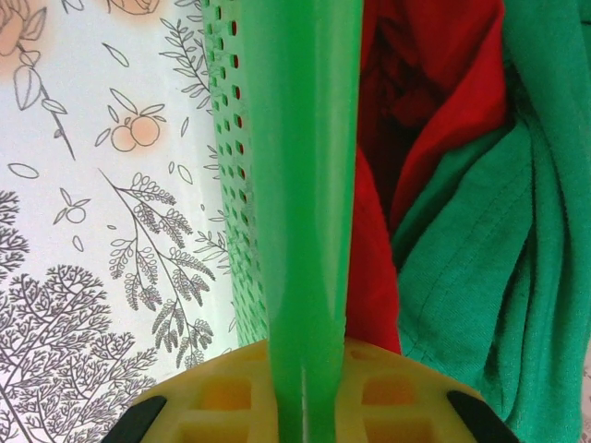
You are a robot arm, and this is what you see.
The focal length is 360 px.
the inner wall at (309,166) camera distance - 5.0cm
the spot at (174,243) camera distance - 14.8cm
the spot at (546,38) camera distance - 12.2cm
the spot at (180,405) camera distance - 6.1cm
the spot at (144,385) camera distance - 16.6cm
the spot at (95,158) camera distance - 11.8cm
